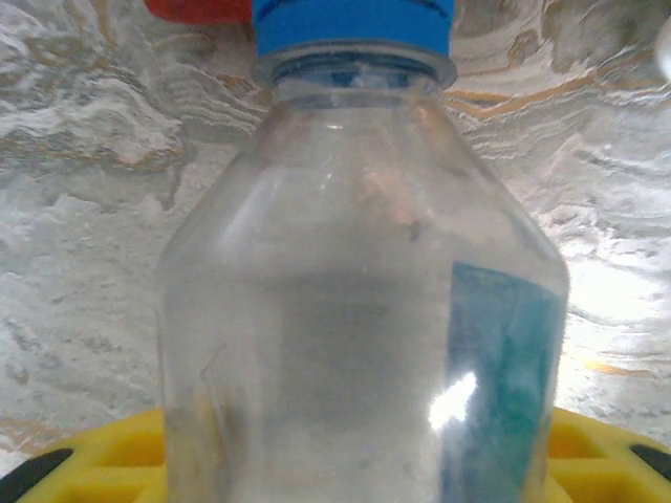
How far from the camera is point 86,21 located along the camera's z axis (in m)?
0.105

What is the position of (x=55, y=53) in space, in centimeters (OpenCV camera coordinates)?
(-7.4, -5.1, 10.6)

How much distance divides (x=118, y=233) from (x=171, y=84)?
1.64 inches

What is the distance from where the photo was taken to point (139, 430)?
0.229 ft

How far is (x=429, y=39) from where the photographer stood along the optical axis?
0.068 meters

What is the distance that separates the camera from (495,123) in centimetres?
10.9

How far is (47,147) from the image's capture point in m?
0.108

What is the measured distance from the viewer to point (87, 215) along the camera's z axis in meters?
0.109

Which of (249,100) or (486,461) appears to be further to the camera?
(249,100)

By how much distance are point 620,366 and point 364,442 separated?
0.322 feet

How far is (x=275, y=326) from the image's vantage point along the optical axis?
0.186 ft

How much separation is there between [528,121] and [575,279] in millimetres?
45

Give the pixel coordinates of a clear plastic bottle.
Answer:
[355, 314]

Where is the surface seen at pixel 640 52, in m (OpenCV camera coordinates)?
(0.079, -0.053, 0.108)

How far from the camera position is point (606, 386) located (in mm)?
115

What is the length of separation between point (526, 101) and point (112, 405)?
140mm

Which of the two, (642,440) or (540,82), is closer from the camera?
(642,440)
